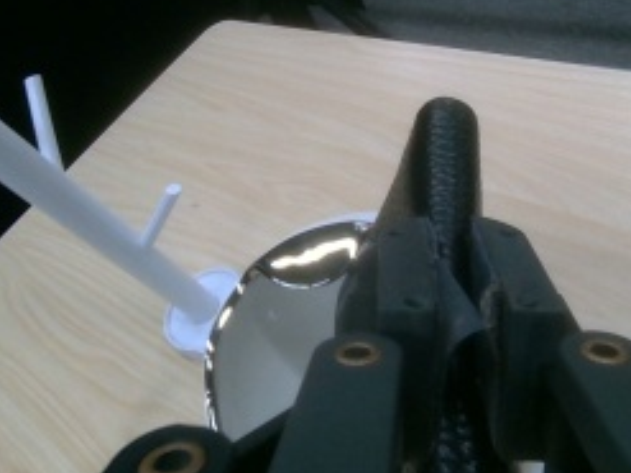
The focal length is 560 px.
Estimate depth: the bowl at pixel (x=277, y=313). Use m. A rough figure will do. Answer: 0.21 m
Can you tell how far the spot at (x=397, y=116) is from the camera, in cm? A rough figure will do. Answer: 41 cm
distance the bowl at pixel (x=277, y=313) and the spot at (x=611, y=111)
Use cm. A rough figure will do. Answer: 26 cm
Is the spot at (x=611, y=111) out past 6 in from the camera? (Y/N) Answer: Y
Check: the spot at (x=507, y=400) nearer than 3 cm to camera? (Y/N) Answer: N
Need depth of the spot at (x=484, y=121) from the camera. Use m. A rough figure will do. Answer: 0.37 m
